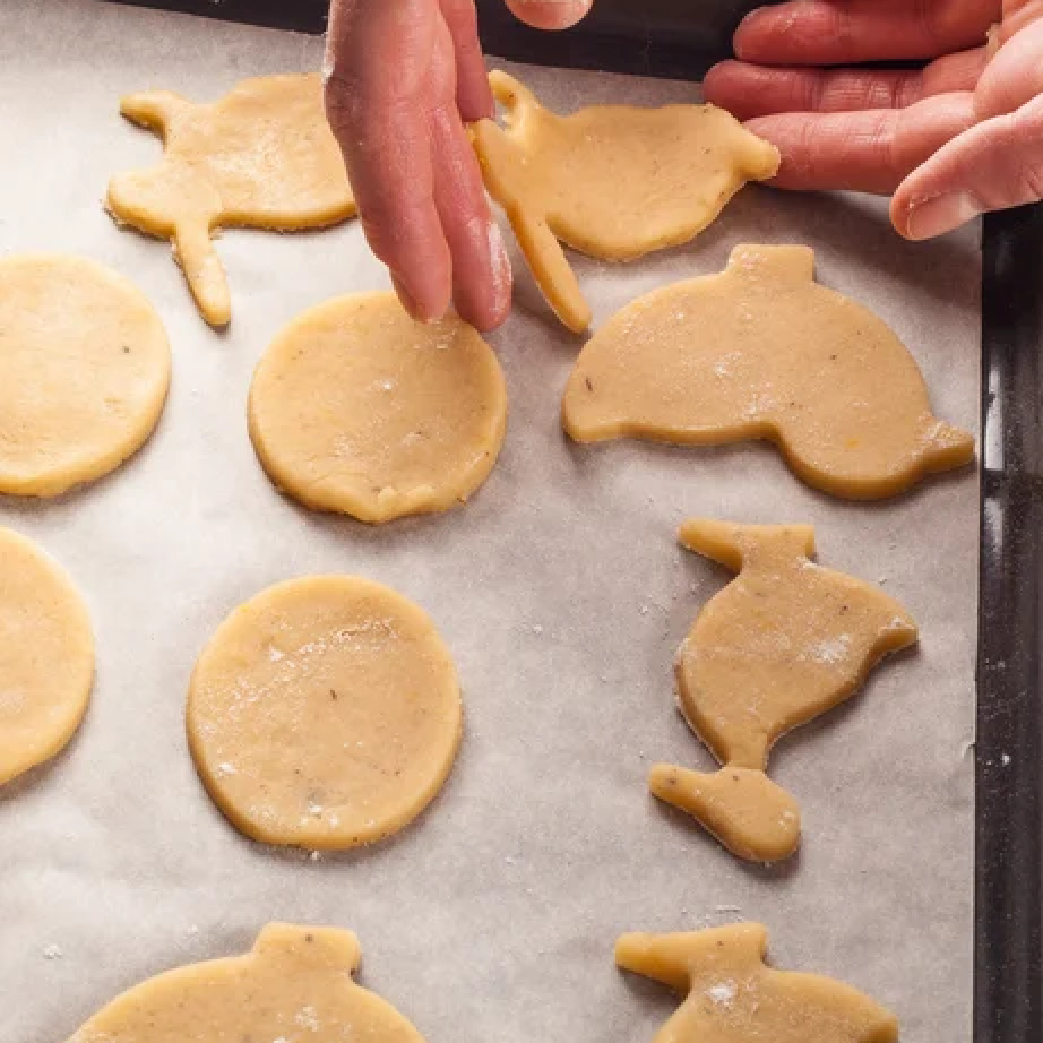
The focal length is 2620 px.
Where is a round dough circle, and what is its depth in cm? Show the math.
Position in the image: (324, 713)
Opposite edges: (227, 815), (421, 611)
Size in pixels = sqrt((421 - 227)**2 + (815 - 611)**2) = 282 px
True size ~ 5.9 cm
Distance from the camera = focal length * true size / size in pixels = 2620 * 5.9 / 282 = 54.8 cm
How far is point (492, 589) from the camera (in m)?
0.580
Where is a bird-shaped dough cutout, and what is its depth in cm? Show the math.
Position in the image: (765, 376)
Opposite edges: (593, 340), (969, 435)
Size in pixels = sqrt((969 - 593)**2 + (435 - 340)**2) = 388 px
True size ~ 9.0 cm
Distance from the camera = focal length * true size / size in pixels = 2620 * 9.0 / 388 = 60.8 cm
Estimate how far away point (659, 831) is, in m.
0.548
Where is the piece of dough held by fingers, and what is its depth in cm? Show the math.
Position in the image: (609, 179)
Opposite edges: (492, 193), (777, 161)
Size in pixels = sqrt((777 - 492)**2 + (193 - 161)**2) = 287 px
True size ~ 7.0 cm
Distance from the camera = focal length * true size / size in pixels = 2620 * 7.0 / 287 = 63.9 cm
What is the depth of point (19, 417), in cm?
58.4
